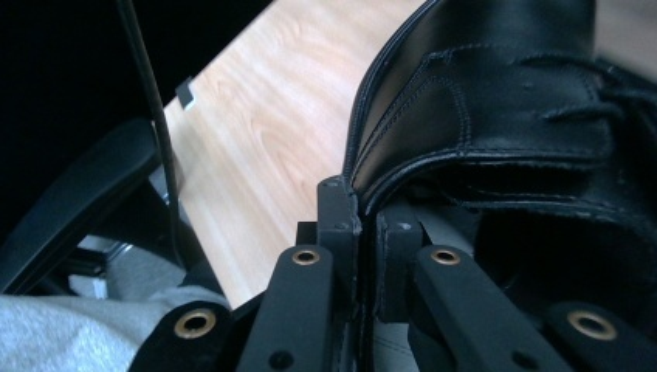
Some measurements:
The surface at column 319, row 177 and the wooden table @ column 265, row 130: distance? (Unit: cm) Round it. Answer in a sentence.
The distance from the surface at column 319, row 177 to the wooden table @ column 265, row 130 is 10 cm.

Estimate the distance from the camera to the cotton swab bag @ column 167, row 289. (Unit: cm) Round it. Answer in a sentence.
This image doesn't seem to have a cotton swab bag in it.

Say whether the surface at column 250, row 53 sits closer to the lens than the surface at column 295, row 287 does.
no

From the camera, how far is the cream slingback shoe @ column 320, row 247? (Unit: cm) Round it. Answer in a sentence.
I'd need a view that shows the cream slingback shoe, and this one doesn't.

